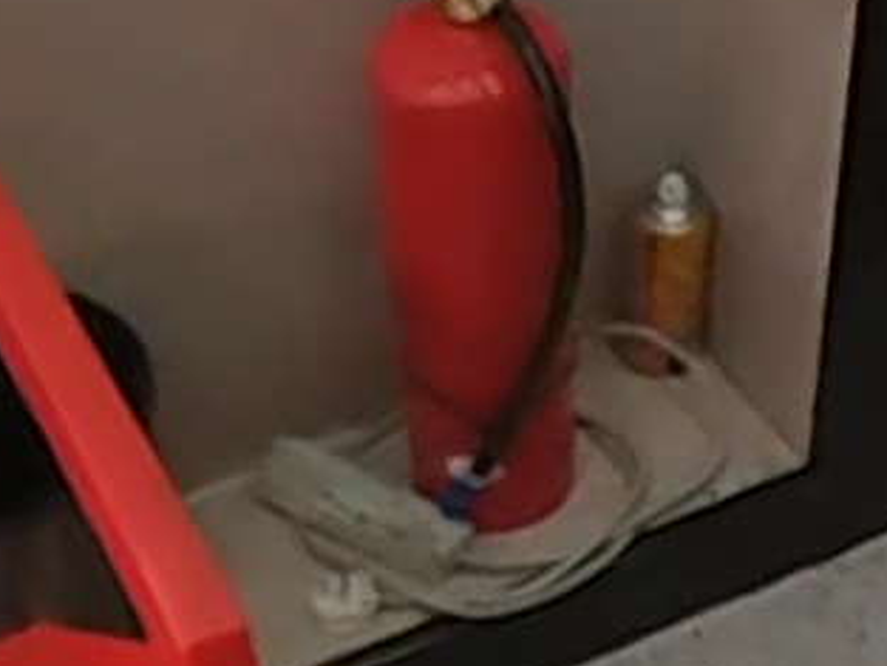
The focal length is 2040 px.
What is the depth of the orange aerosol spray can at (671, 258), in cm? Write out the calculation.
Edges: (685, 169), (655, 377)
True size ≈ 17.3 cm
Size in pixels = √((685 - 655)² + (377 - 169)²) = 210 px
Distance = focal length × true size / size in pixels = 2040 × 17.3 / 210 = 168.1 cm
